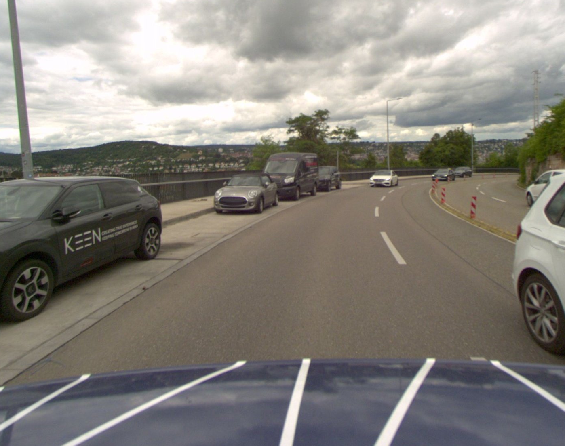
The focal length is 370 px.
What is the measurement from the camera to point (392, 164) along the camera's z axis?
179ft

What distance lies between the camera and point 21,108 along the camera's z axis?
9448 millimetres

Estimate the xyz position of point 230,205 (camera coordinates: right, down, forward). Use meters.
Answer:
(-1.71, -0.66, 12.82)

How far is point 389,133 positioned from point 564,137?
2967cm

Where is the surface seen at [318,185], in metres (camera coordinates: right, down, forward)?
(2.23, -2.26, 21.64)

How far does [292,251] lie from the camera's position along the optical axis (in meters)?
7.74

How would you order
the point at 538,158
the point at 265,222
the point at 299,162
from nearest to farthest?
the point at 265,222 → the point at 299,162 → the point at 538,158

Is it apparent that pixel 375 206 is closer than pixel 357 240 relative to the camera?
No

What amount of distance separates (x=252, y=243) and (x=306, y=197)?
41.4 ft

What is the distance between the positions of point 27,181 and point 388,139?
4393 centimetres

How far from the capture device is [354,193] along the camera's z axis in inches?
959

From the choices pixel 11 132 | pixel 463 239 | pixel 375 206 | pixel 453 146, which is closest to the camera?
pixel 463 239

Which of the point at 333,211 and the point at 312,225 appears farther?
the point at 333,211

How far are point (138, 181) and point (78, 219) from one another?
8.97 meters

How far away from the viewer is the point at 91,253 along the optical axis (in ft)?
16.9

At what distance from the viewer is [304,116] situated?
4471 cm

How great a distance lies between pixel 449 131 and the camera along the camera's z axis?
70193 mm

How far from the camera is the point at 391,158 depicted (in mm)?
56494

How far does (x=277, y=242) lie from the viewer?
8630 millimetres

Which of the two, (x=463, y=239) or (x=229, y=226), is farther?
(x=229, y=226)

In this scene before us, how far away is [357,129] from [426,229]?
42700mm

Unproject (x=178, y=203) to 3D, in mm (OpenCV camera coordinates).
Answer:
(-4525, -969, 16744)

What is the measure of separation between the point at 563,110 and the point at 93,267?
24.2m
